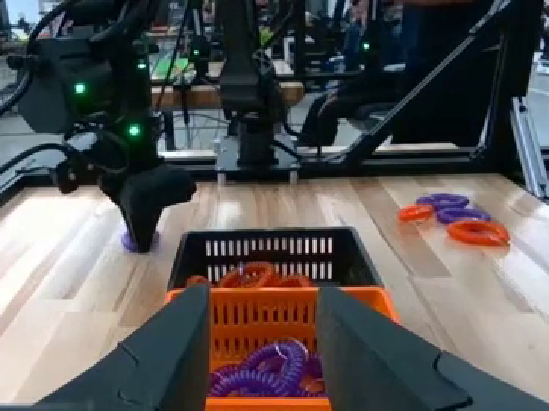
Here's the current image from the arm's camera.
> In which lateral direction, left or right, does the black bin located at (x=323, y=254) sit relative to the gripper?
right
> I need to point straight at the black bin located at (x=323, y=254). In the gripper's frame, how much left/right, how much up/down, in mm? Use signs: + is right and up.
[77, -124]
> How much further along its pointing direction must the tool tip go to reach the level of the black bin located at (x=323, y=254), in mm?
323
